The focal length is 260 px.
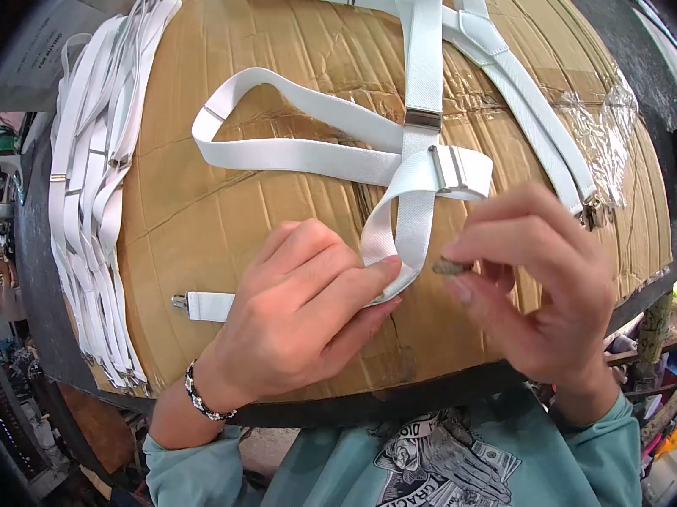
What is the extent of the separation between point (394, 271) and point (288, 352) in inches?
3.03

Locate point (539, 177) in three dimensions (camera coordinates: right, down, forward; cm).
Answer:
(16.1, -6.4, 15.8)

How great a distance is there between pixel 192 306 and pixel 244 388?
101mm

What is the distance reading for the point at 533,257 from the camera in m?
0.08

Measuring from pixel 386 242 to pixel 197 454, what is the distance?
0.897 ft

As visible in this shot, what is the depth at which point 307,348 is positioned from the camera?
111 mm

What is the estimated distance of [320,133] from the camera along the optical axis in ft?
0.62

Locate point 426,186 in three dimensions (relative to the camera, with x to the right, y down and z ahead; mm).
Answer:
(44, -34, 121)

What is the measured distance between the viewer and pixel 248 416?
23.0 centimetres

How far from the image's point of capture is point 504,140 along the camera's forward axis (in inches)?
6.43

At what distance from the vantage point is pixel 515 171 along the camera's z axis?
0.16 metres

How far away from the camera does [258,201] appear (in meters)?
0.20

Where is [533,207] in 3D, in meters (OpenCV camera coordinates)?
(0.085, -0.021, 0.089)

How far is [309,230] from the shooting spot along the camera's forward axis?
13.5cm

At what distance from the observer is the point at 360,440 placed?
0.22m
